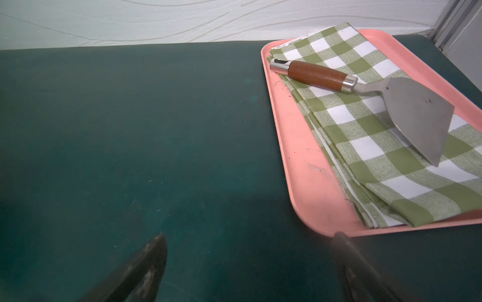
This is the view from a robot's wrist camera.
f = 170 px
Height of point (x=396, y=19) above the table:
2.9 cm
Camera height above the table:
16.7 cm
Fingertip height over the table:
6.1 cm
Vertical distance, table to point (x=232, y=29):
1.9 cm
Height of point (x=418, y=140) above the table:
1.8 cm
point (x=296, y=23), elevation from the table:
2.6 cm
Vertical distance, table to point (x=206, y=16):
4.3 cm
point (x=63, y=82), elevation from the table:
0.0 cm
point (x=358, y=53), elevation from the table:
2.1 cm
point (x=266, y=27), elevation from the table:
2.1 cm
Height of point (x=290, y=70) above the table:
2.5 cm
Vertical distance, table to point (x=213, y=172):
0.0 cm
